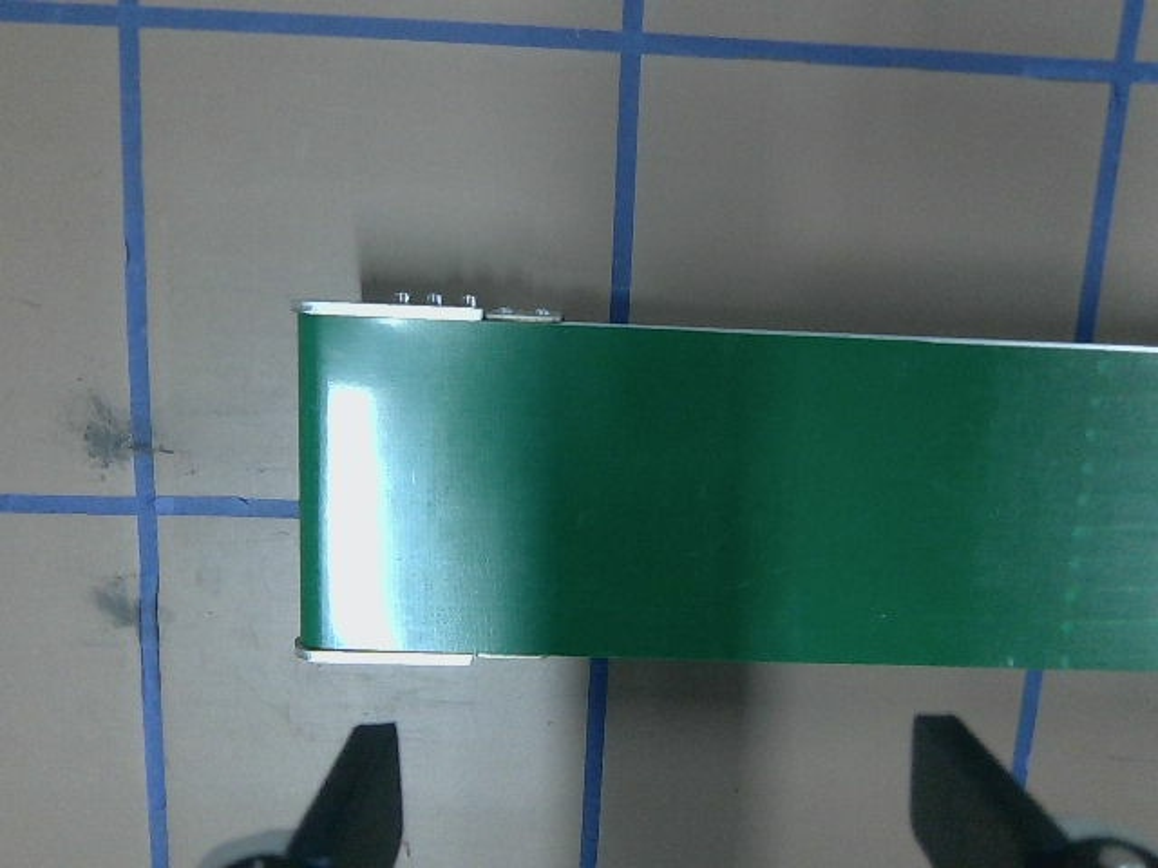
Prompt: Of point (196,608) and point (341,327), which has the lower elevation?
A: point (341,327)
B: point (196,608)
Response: B

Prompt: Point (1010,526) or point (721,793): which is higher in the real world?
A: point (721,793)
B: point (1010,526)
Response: B

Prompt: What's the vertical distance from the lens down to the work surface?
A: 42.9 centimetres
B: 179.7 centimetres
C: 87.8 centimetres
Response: A

